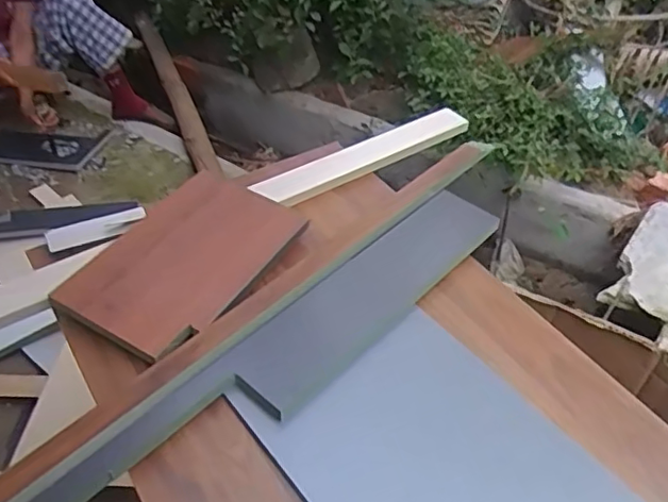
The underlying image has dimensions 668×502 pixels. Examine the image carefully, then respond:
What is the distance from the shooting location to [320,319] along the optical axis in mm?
667

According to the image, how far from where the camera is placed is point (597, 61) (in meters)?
2.028

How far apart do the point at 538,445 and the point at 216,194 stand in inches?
19.04

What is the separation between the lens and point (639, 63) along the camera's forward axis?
6.560 ft

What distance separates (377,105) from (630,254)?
42.33 inches

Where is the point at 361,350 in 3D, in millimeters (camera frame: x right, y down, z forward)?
(29, 105, 659)

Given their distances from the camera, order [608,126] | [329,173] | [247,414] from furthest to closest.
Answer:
[608,126] > [329,173] > [247,414]

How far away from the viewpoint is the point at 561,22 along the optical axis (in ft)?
7.395

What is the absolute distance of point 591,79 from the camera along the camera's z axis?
6.083 feet

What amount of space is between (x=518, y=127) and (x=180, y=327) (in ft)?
4.663

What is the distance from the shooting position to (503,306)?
0.729 meters

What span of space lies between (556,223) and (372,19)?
3.142ft

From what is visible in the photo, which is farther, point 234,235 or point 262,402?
point 234,235

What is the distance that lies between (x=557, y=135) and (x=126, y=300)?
1.510m

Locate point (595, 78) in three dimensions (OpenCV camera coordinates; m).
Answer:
(0.776, -0.514, 1.852)

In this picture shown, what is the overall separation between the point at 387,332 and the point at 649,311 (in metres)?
1.033

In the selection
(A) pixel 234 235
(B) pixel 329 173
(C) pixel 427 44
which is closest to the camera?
(A) pixel 234 235

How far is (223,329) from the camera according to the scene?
64.7 cm

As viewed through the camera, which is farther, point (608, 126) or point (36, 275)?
point (608, 126)

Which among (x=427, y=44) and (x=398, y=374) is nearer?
(x=398, y=374)

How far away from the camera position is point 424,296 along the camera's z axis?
0.717m

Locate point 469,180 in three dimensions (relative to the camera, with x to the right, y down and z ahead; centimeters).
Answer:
(40.4, -21.1, 185.6)

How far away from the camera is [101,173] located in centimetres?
192.4
